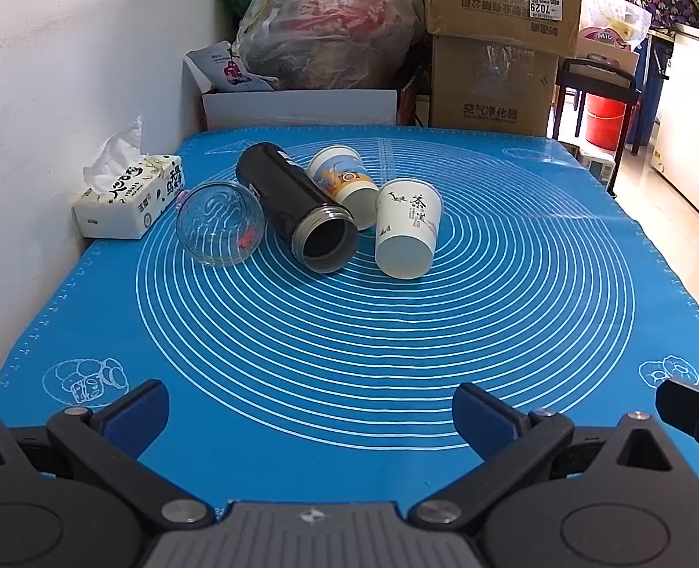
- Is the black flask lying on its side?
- Yes, the black flask is lying on its side.
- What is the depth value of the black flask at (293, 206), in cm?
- 37.4 centimeters
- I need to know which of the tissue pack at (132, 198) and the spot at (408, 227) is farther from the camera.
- the tissue pack at (132, 198)
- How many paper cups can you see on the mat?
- There are two paper cups on the mat.
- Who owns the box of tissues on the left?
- I can't tell from the photo who owns the box of tissues.
